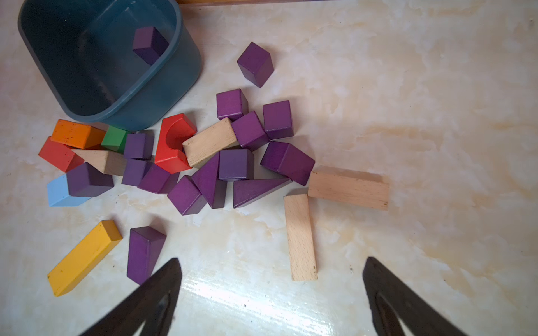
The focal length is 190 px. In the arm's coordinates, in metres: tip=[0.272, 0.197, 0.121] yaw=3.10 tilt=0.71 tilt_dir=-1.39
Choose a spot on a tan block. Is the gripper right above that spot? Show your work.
Tan block: at (300, 237)
Spot straight below the gripper: (288, 240)
Offset right in the image: about 0.011 m
Offset up in the image: about 0.003 m
Image right, in the arm's axes = (cos(yaw), sin(yaw)) = (cos(3.10), sin(3.10)) = (-0.999, 0.042)
Image up, in the arm's axes = (-sin(yaw), cos(yaw)) = (-0.042, -0.999)
Move = offset right * image right + offset up * image up = 0.011 * (-0.999, 0.042) + 0.003 * (-0.042, -0.999) = (-0.011, -0.003) m
Target = tip + move = (0.272, 0.197) + (-0.011, -0.003) = (0.261, 0.194) m
Length of the move = sqrt((-0.011)^2 + (-0.003)^2) = 0.011 m
Lined up (within 0.02 m)? 0.011 < 0.02, so yes
